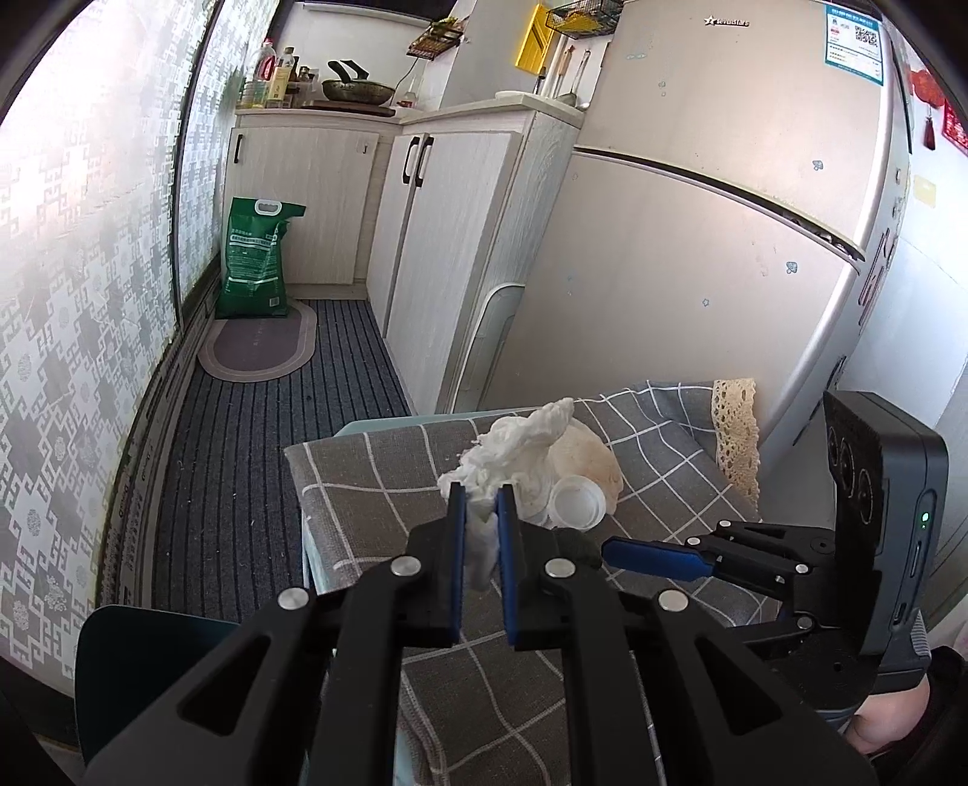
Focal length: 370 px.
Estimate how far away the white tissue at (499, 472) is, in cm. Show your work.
Real span: about 3.8 cm
Endpoints: (471, 447), (546, 515)
Apparent span = sqrt((546 - 471)^2 + (515 - 447)^2) = 101 px
Distance = focal length * real span / apparent span = 370 * 3.8 / 101 = 13.9 cm
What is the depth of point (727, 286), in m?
0.263
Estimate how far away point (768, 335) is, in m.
0.235
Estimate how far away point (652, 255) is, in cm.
33.4
